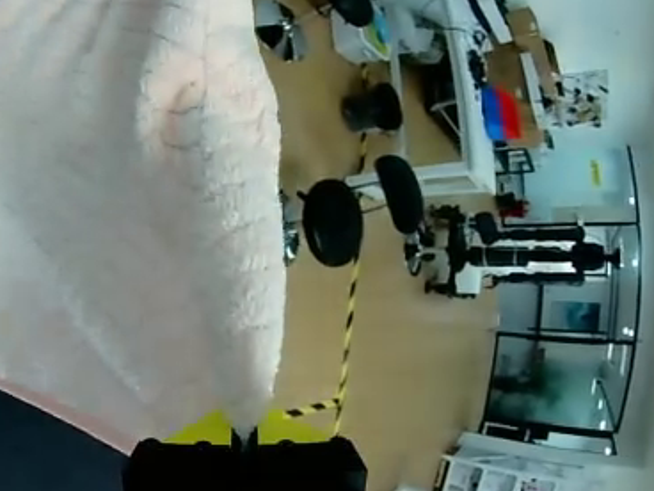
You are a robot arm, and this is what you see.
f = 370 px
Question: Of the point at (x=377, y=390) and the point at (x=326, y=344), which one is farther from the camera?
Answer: The point at (x=377, y=390).

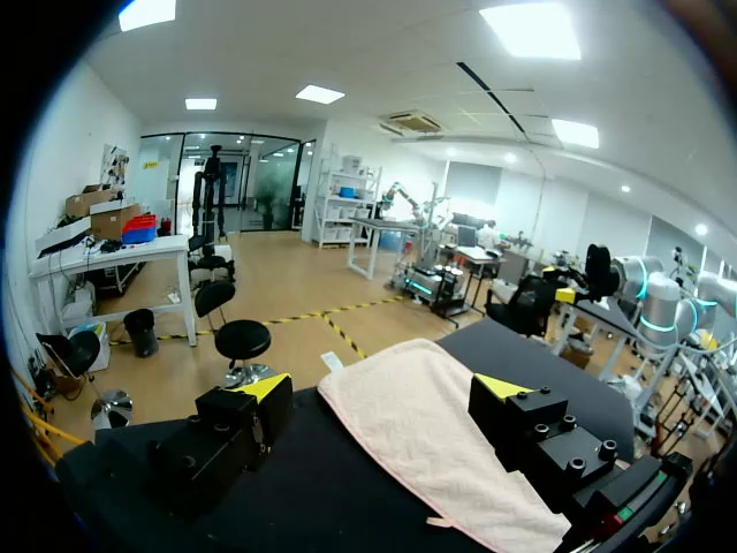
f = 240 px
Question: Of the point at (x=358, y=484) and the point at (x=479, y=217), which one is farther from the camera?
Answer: The point at (x=479, y=217).

